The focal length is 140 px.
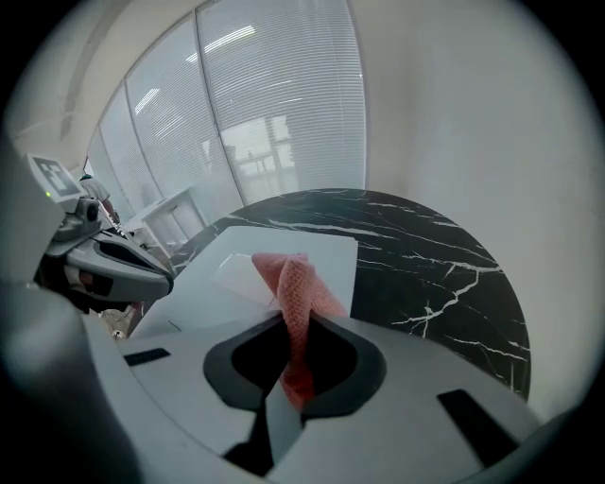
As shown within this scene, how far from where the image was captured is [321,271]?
0.154m

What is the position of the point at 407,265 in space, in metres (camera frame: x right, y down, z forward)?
(0.175, 0.041, 0.203)

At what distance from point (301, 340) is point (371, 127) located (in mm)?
1164

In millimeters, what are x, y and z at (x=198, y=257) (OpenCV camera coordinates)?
(-172, 28, 206)

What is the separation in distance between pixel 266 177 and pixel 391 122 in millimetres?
1008

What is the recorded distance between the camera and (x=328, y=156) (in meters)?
0.943

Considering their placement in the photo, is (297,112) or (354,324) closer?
(354,324)

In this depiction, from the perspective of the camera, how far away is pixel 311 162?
3.231ft

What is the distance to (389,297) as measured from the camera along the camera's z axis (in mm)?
171

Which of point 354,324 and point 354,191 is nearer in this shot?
point 354,324

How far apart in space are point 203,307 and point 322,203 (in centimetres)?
37.8

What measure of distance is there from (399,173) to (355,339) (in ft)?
3.878

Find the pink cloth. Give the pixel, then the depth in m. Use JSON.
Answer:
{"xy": [289, 283], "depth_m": 0.084}

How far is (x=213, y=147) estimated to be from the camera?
0.948 m

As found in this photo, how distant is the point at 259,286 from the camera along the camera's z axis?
0.148 meters

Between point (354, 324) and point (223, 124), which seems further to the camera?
point (223, 124)

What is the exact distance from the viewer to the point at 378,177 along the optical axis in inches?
37.29

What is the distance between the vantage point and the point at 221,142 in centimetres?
92.1
